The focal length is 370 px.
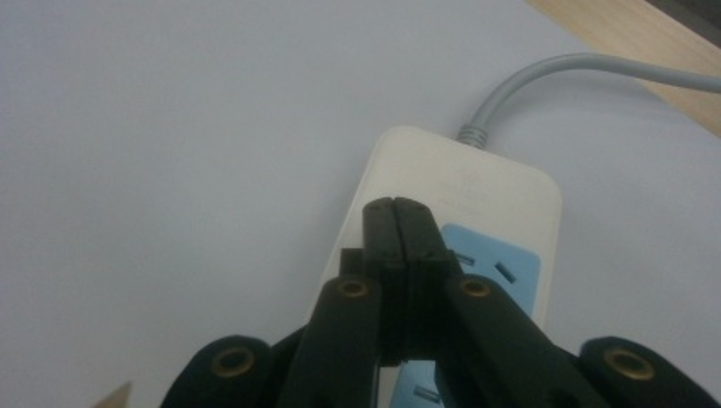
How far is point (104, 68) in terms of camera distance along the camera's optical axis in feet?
0.57

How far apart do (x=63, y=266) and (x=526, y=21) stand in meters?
0.25

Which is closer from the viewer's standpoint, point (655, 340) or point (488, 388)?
point (488, 388)

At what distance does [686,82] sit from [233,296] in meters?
0.24

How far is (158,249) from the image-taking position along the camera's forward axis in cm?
14.4

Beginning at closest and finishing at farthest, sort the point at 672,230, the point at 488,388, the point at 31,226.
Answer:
1. the point at 488,388
2. the point at 31,226
3. the point at 672,230

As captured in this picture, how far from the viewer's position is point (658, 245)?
0.16m

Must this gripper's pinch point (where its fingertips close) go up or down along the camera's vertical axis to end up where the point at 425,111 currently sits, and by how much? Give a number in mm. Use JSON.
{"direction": "up", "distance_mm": 51}

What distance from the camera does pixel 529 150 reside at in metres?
0.17

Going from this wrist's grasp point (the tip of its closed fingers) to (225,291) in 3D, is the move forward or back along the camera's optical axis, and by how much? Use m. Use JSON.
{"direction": "forward", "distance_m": 0.028}

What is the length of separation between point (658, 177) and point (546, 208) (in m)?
0.09

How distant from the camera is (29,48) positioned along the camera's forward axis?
17.5cm

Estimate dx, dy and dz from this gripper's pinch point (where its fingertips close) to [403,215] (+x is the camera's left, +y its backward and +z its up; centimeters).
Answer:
(-0.2, 1.9, 0.4)

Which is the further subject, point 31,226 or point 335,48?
point 335,48

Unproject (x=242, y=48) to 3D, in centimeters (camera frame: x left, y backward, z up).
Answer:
(5.9, -18.5, 7.8)

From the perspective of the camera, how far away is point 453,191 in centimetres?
13.1

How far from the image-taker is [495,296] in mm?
69

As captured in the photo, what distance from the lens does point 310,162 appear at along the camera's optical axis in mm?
164

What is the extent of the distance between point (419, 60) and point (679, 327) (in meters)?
0.16

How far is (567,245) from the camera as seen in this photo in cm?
15.8

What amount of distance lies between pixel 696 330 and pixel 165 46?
0.27 metres

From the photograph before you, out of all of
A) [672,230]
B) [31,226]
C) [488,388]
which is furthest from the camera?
[672,230]

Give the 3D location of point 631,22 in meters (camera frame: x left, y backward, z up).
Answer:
(-0.176, -0.238, 0.117)

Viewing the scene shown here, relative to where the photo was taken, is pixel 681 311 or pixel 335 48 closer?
pixel 681 311

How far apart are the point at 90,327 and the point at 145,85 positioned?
10.8 centimetres

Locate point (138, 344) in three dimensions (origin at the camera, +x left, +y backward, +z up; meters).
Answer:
(0.079, -0.131, -0.050)

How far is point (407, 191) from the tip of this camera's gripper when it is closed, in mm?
22
